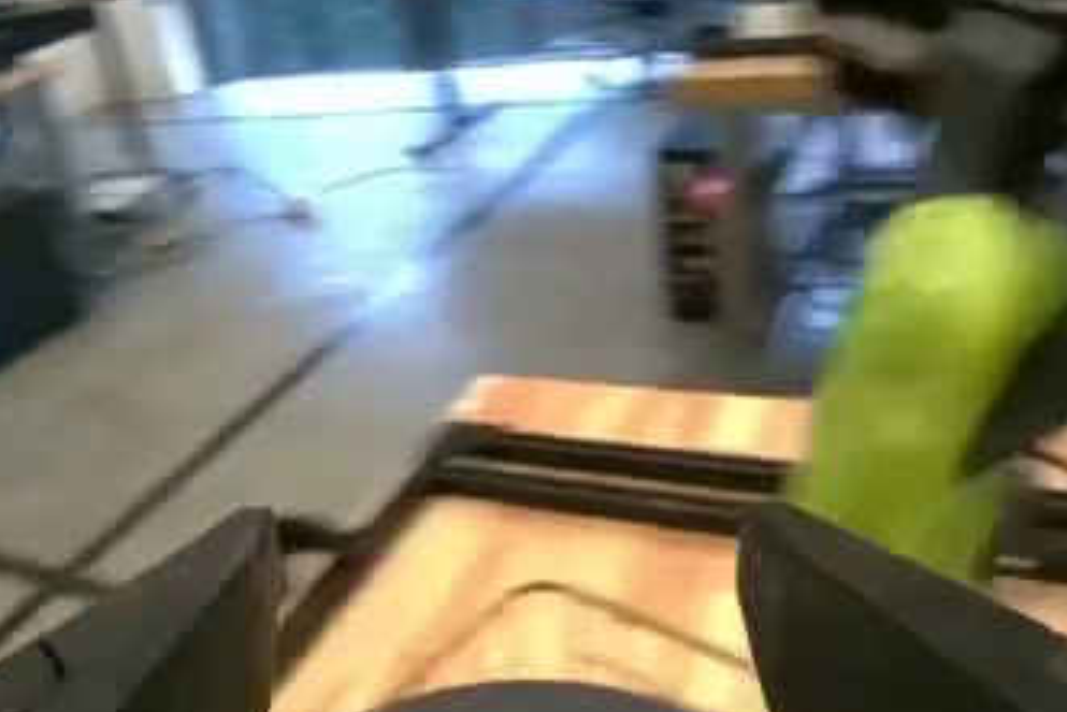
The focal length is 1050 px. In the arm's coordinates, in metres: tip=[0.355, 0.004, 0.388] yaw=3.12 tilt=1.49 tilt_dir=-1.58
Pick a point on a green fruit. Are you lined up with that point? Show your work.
Green fruit: at (936, 381)
Going straight down, the gripper lands: below the picture
Gap right in the picture ~ 0.085 m
Gap up in the picture ~ 0.089 m
Picture right, in the arm's axes = (cos(yaw), sin(yaw)) = (cos(3.12), sin(3.12)) = (-1.000, 0.022)
Picture up, in the arm's axes = (-sin(yaw), cos(yaw)) = (-0.022, -1.000)
Move = gap right * picture right + gap up * picture up = 0.085 * (-1.000, 0.022) + 0.089 * (-0.022, -1.000) = (-0.087, -0.087) m
Goal = tip + move = (0.355, 0.004) + (-0.087, -0.087) = (0.268, -0.083) m
Length of the move = sqrt((-0.087)**2 + (-0.087)**2) = 0.123 m
Lined up (within 0.02 m)? 0.123 >= 0.02, so no
